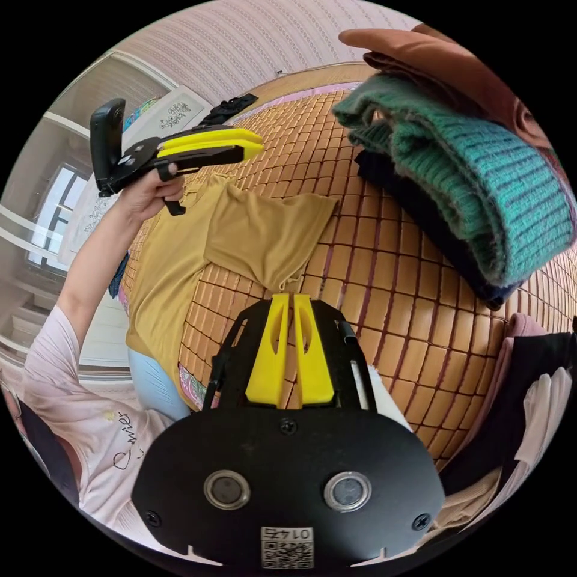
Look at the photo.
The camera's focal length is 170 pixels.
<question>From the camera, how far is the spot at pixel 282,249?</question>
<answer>approx. 21.3 centimeters</answer>
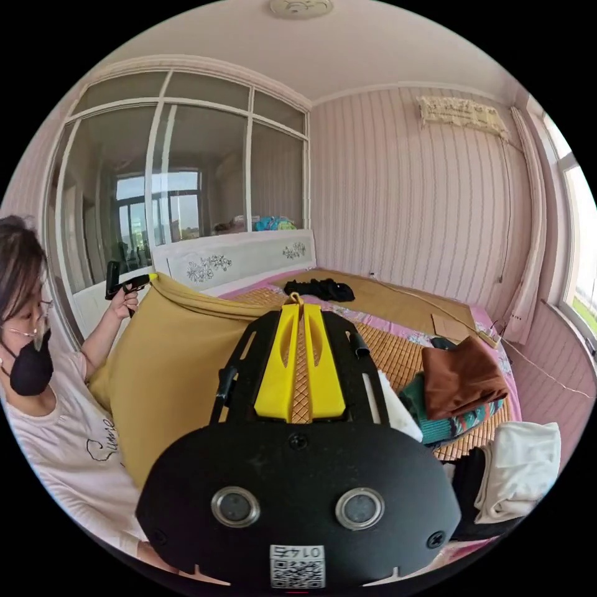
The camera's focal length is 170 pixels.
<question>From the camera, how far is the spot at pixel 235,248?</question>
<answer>approx. 148.4 centimeters</answer>
